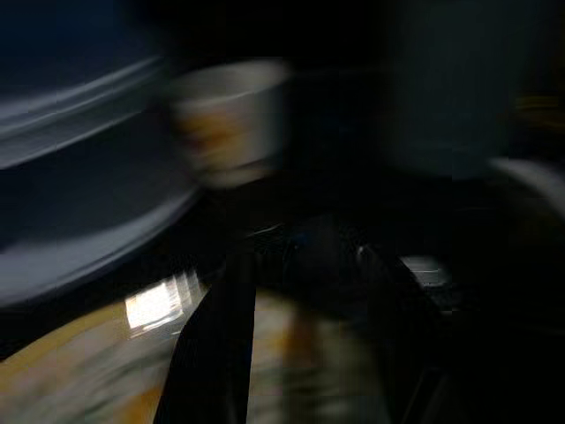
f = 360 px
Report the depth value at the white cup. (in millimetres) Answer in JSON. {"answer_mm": 252}
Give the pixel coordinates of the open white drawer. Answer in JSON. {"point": null}
